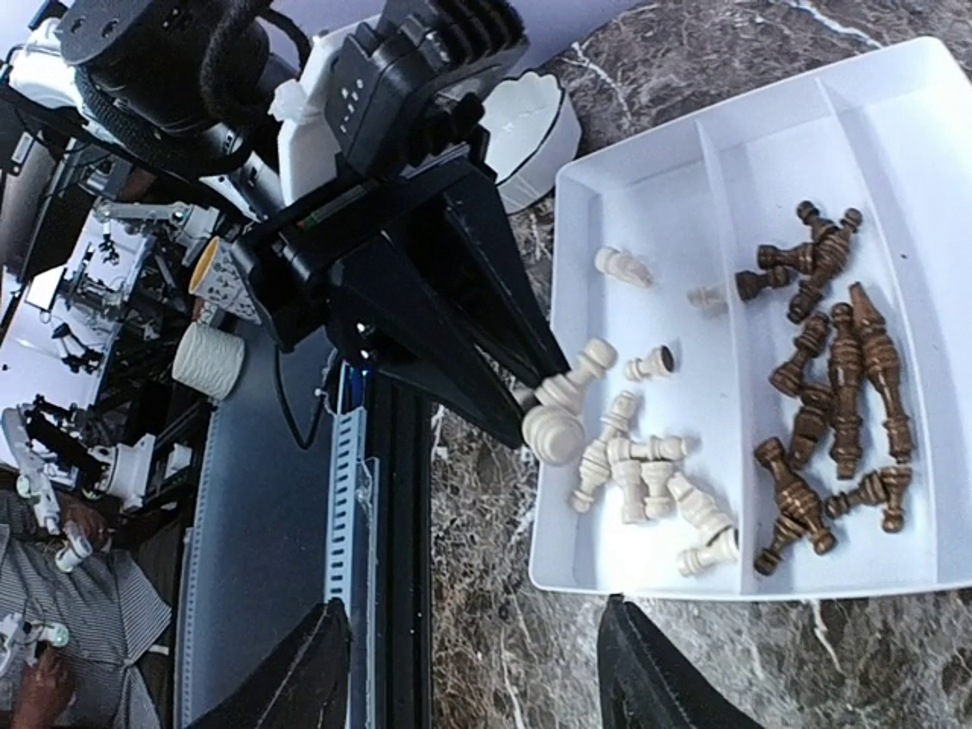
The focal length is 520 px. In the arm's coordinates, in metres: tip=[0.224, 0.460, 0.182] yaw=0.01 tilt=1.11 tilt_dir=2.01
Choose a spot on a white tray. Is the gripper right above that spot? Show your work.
White tray: at (869, 132)
Spot straight below the gripper: (710, 612)
Error right in the picture ≈ 0.161 m
Error up in the picture ≈ 0.220 m
Picture right, in the arm's axes = (cos(yaw), sin(yaw)) = (cos(0.01), sin(0.01)) = (1.000, 0.010)
Picture up, in the arm's axes = (-sin(yaw), cos(yaw)) = (-0.010, 1.000)
Move = error right * picture right + error up * picture up = 0.161 * (1.000, 0.010) + 0.220 * (-0.010, 1.000) = (0.159, 0.222) m
Target = tip + move = (0.224, 0.460) + (0.159, 0.222) = (0.383, 0.682) m
Distance to move = sqrt(0.159^2 + 0.222^2) = 0.273 m
Lined up (within 0.02 m)? 0.273 >= 0.02, so no
